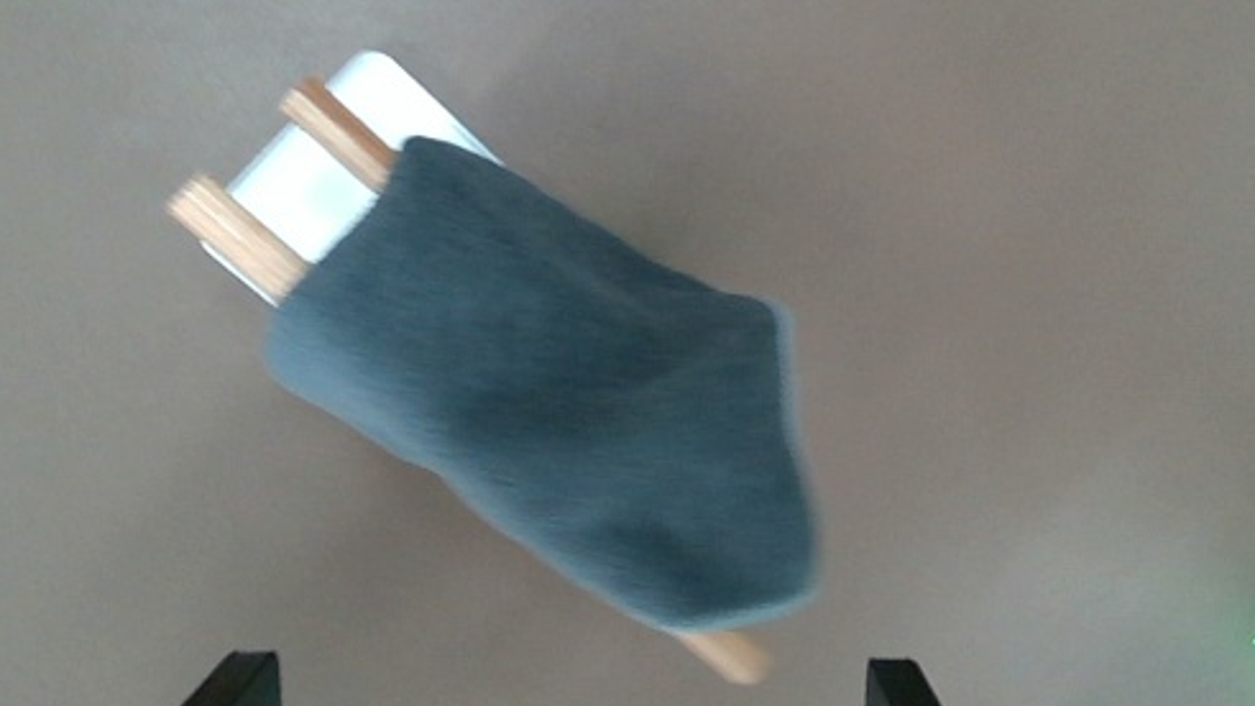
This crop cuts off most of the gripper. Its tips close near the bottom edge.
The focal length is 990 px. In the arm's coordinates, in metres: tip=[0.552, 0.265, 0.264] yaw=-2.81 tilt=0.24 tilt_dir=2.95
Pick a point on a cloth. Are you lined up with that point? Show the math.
Cloth: pixel (558, 405)
Spot straight below the gripper: (509, 418)
Error right in the image ≈ 0.016 m
Error up in the image ≈ 0.001 m
Image right, in the arm's axes = (cos(yaw), sin(yaw)) = (cos(-2.81), sin(-2.81)) = (-0.946, -0.326)
Image up, in the arm's axes = (-sin(yaw), cos(yaw)) = (0.326, -0.946)
Move = error right × image right + error up × image up = 0.016 × (-0.946, -0.326) + 0.001 × (0.326, -0.946) = (-0.015, -0.006) m
Goal = tip + move = (0.552, 0.265) + (-0.015, -0.006) = (0.537, 0.259) m
Distance to move = √((-0.015)² + (-0.006)²) = 0.016 m
Lined up (within 0.02 m)? 0.016 < 0.02, so yes
